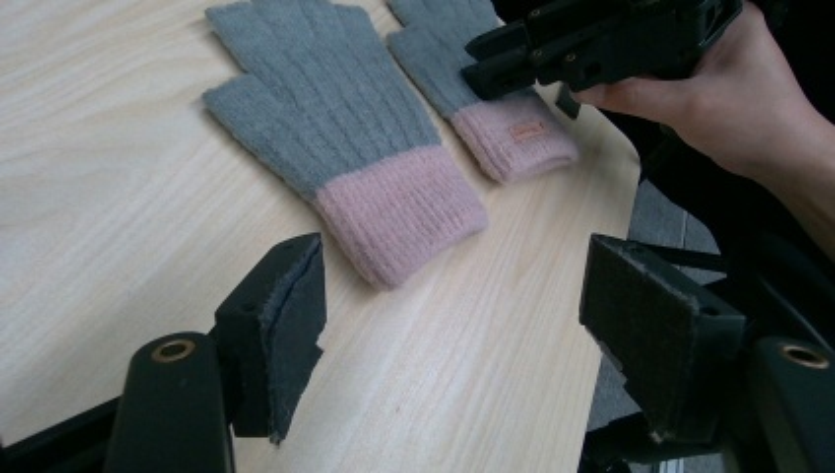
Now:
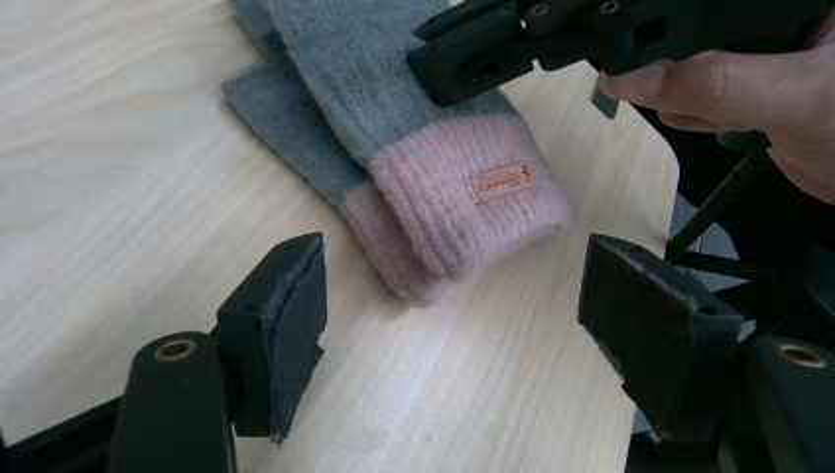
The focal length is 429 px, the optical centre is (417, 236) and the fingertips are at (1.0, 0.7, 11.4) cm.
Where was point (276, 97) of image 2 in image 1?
[253, 105]
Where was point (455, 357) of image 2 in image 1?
[423, 337]
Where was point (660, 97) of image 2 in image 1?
[604, 103]
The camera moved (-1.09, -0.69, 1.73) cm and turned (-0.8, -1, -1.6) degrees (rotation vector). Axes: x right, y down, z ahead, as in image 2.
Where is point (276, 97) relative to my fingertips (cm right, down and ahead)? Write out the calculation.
Match in image 1: (253, 105)
Lens distortion: small, but there's too little parallax to triangulate reliably
Depth by eye: about 16.9 cm
Right of the camera = (x - centre x) * depth / focal length = (276 - 417) * 16.9 / 429 = -5.6 cm
Down from the camera = (y - centre y) * depth / focal length = (97 - 236) * 16.9 / 429 = -5.5 cm
Offset = (right, down, depth) - fingertips = (-5.6, -5.5, 16.9) - (1.0, 0.7, 11.4) = (-6.6, -6.2, 5.5) cm
If I closed now, would that point be between the fingertips? no
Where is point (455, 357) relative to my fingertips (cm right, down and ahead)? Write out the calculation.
Match in image 1: (423, 337)
Lens distortion: small
With the camera's turn undone = (423, 337) rotated by (0.8, 1, 1.6) degrees = (428, 331)
Disparity in x = 428 - 455 = -27 px
Pixels from centre = 428 - 417 = 11 px
Depth = (focal length * move right - pixels from centre * move ahead) / disparity = (429 * (-1.09) - 11 * 1.73) / (-27) = (-467.61 - 19.03) / (-27) = -486.64 / (-27) = 18.0 cm
Right of the camera = (x - centre x) * depth / focal length = (455 - 417) * 18.0 / 429 = 1.6 cm
Down from the camera = (y - centre y) * depth / focal length = (357 - 236) * 18.0 / 429 = 5.1 cm
Offset = (right, down, depth) - fingertips = (1.6, 5.1, 18.0) - (1.0, 0.7, 11.4) = (0.6, 4.4, 6.6) cm
If I closed now, would that point be between the fingertips? no
